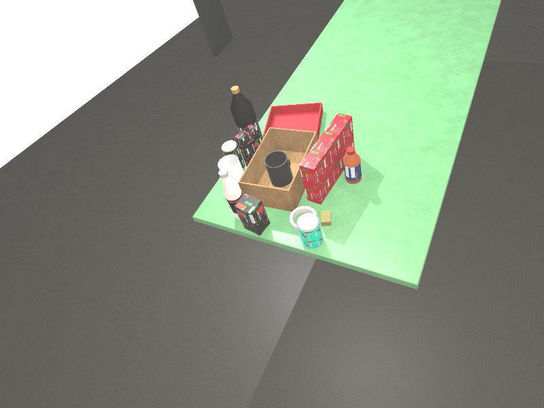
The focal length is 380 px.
> whether the point at <495, 183> is farther from the viewer than the mug at <280, 173>
yes
> Next: depth of the point at <284, 113> minus depth of the box at <248, 142>. Give it in feet. Reply in plain English.
Looks like 1 foot.
> Estimate how far the point at <319, 178> lies from the box at <248, 142> in the physical scene. Give it in feet. Reply in plain English.
About 1 foot, straight-line.
> What's the camera depth reading for the block at <326, 218>? Give it in feet. Reply in plain English.
Close to 4 feet.
> Checking: how far is the point at <273, 201> from my camera right now? Give it in feet. Reply in plain English.
Depth: 5 feet.
> Next, the distance between the block at <326, 218> and the point at <284, 113>. Give it in feet. Reply in plain English.
2 feet
> Which is closer: the point at <319, 108>, the point at <304, 209>? Reply in plain English.
The point at <304, 209>.
> From this vantage point, how far off is the point at <319, 178>? Give it in feet. Reply in plain English.
I'd estimate 4 feet.
